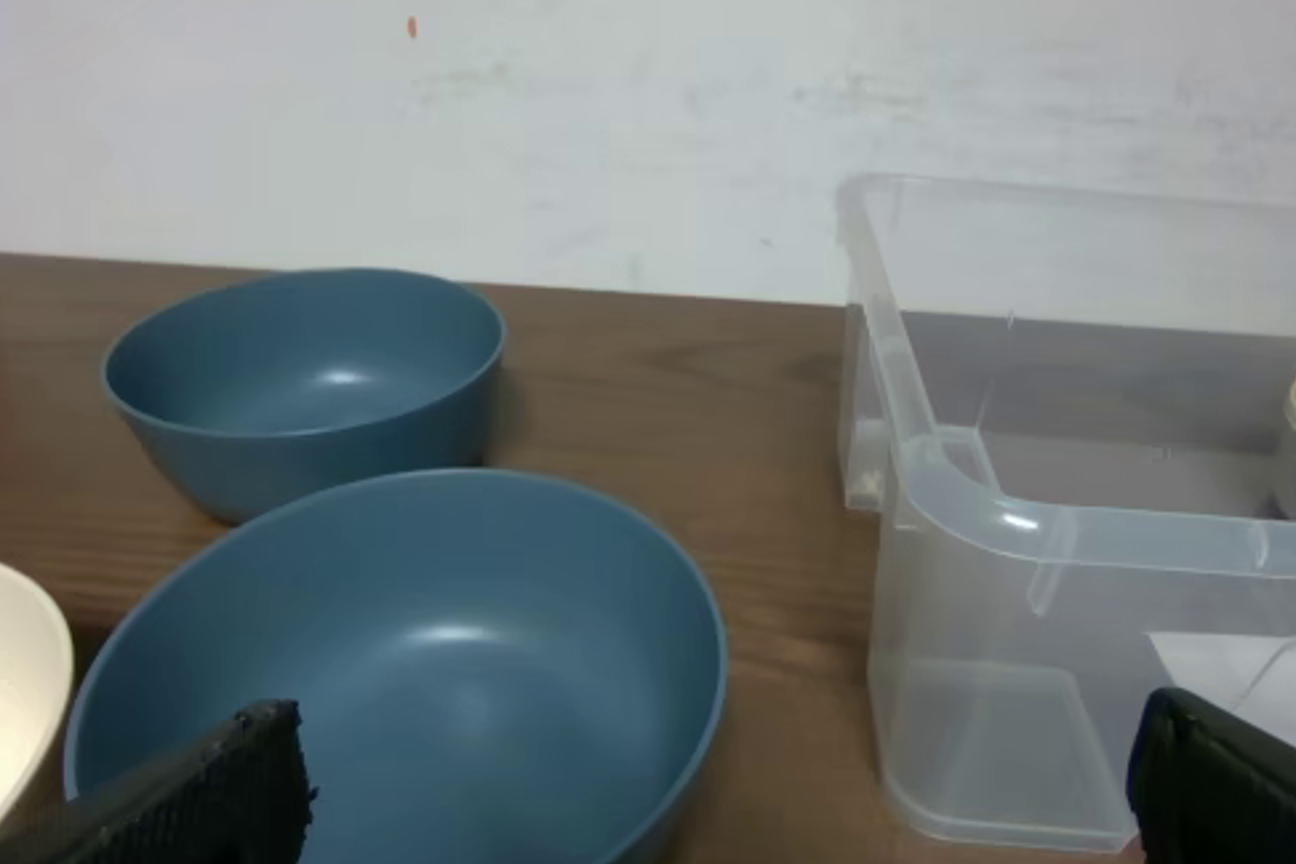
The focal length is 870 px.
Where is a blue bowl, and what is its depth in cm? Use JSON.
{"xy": [302, 382], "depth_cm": 46.1}
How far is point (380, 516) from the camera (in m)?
0.303
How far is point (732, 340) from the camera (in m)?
0.562
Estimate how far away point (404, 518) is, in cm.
30.7
